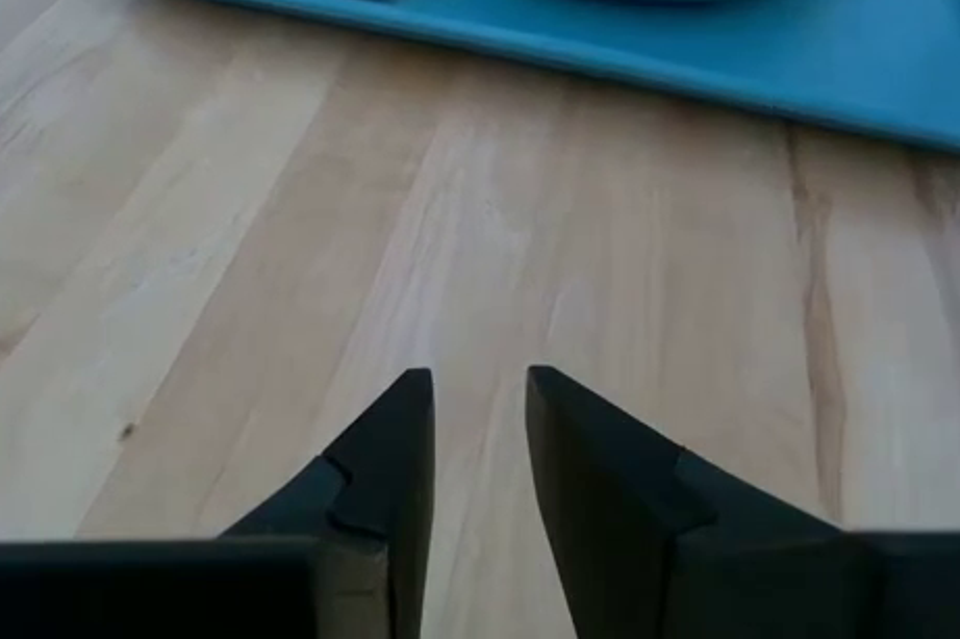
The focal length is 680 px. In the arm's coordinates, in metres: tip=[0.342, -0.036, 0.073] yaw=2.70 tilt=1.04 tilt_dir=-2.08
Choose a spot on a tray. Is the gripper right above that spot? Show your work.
Tray: at (908, 46)
Going straight down, the gripper lands at: (418, 549)
Offset right in the picture ≈ 0.235 m
Offset up in the picture ≈ 0.230 m
Picture right, in the arm's axes = (cos(yaw), sin(yaw)) = (cos(2.70), sin(2.70)) = (-0.904, 0.427)
Picture up, in the arm's axes = (-sin(yaw), cos(yaw)) = (-0.427, -0.904)
Move = offset right · picture right + offset up · picture up = 0.235 · (-0.904, 0.427) + 0.230 · (-0.427, -0.904) = (-0.311, -0.108) m
Goal = tip + move = (0.342, -0.036) + (-0.311, -0.108) = (0.031, -0.144) m
Length of the move = √((-0.311)² + (-0.108)²) = 0.329 m
Lined up (within 0.02 m)? 0.329 ≥ 0.02, so no
